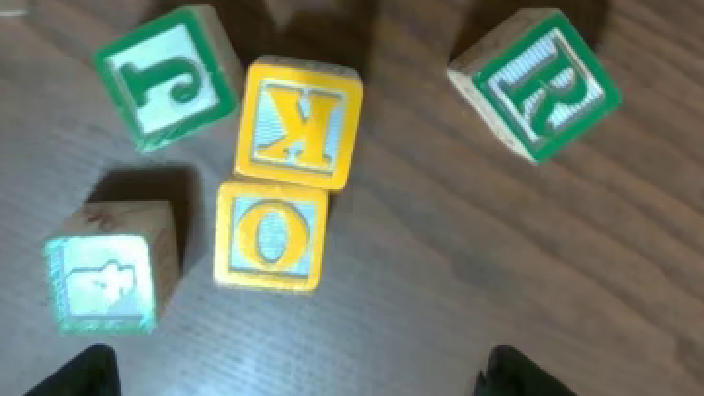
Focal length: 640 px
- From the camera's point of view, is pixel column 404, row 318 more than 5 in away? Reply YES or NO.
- YES
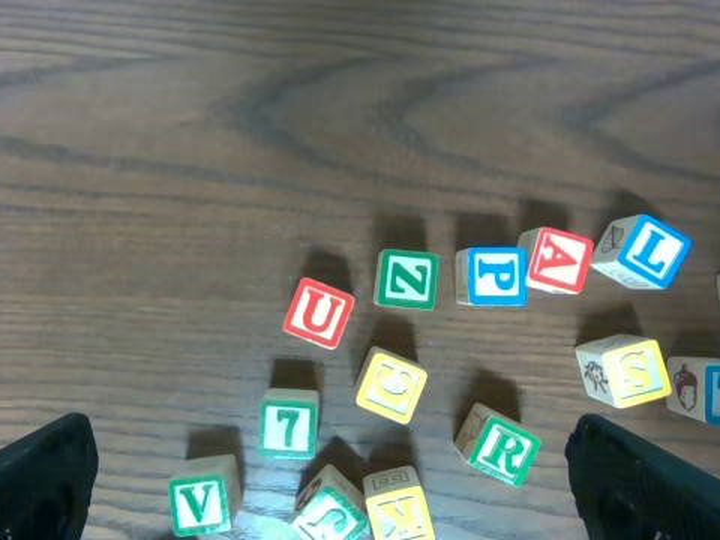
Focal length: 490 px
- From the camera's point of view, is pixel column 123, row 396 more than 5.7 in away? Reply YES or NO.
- YES
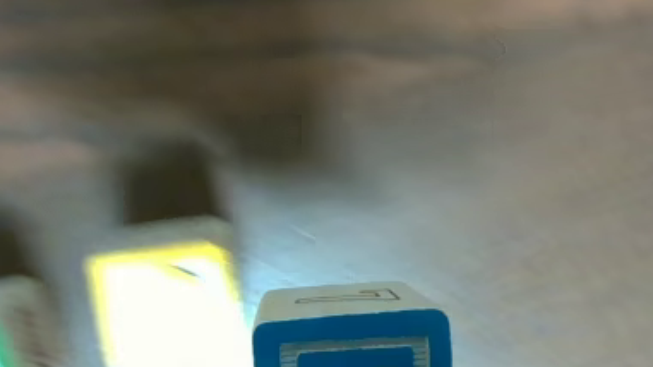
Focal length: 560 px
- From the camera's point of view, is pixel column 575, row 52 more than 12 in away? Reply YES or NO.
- NO
